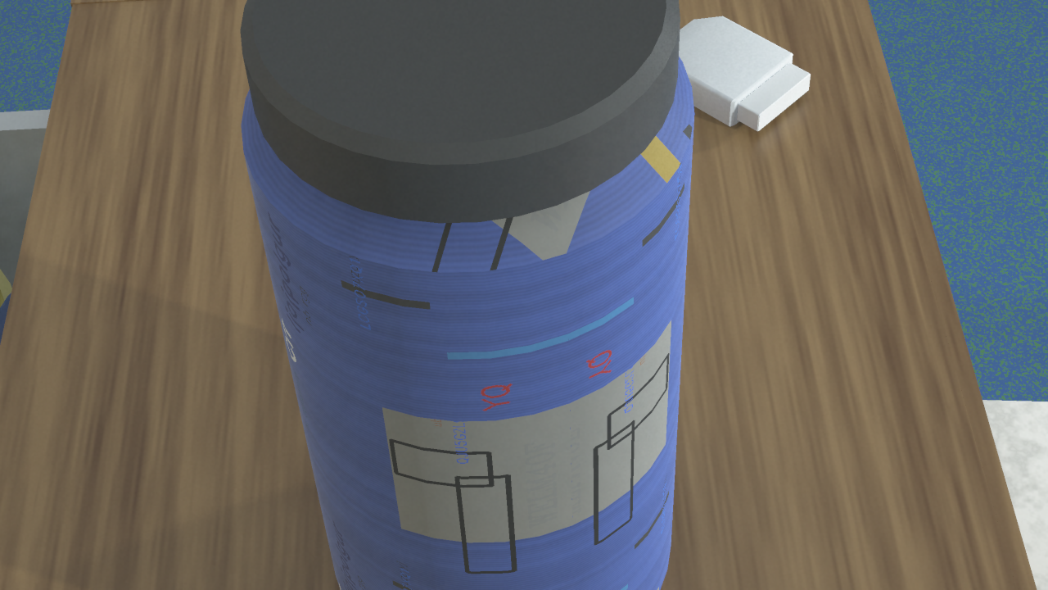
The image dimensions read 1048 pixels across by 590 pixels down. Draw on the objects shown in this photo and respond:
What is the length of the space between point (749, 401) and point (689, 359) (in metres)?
0.017

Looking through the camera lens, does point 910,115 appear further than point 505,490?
Yes

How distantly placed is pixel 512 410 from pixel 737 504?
11.0cm

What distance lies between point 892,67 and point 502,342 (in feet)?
5.940

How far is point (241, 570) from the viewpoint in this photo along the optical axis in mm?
347

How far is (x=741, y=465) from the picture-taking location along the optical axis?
36.0cm

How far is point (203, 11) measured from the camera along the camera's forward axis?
1.541ft

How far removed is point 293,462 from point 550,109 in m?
0.161

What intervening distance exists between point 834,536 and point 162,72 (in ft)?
0.726

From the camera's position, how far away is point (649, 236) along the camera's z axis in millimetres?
247

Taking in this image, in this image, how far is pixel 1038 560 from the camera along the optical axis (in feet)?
2.088

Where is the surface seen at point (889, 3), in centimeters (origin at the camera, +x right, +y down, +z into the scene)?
(44.7, -35.6, 206.0)

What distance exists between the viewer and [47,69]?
2.033 meters

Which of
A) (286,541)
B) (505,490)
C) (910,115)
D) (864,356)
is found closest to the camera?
(505,490)

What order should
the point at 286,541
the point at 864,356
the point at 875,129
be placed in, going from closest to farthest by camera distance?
1. the point at 286,541
2. the point at 864,356
3. the point at 875,129

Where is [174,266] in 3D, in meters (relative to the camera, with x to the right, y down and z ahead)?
(-0.084, -0.007, 0.405)

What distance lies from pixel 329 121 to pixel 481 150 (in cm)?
2.1

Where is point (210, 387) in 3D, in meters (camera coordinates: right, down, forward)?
(-0.071, 0.021, 0.380)

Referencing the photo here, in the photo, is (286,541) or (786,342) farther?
(786,342)

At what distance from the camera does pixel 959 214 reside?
5.967 ft

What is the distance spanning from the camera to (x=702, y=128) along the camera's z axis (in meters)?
0.431

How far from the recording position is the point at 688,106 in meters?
0.253

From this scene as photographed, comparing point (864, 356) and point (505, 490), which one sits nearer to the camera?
point (505, 490)
